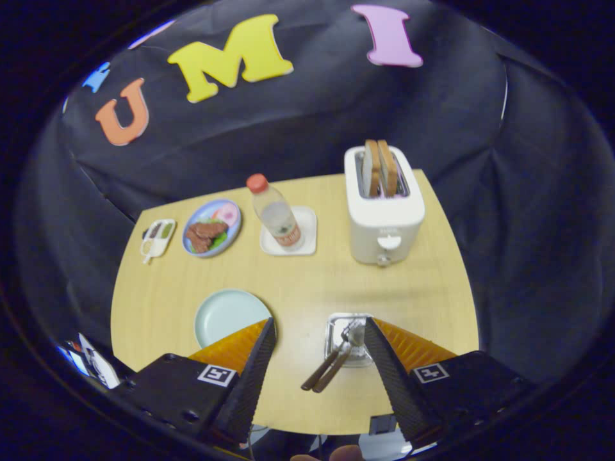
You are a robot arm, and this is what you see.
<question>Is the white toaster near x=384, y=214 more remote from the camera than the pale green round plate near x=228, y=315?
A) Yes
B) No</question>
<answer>B</answer>
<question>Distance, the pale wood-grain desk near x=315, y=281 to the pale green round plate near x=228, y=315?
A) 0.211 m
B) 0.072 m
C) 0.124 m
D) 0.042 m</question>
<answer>A</answer>
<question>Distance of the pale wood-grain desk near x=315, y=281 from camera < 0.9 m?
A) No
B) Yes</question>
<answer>B</answer>
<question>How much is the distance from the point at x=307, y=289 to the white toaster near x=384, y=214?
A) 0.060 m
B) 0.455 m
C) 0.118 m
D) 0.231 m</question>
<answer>D</answer>
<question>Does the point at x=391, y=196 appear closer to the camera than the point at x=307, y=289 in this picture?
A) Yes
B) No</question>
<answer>A</answer>
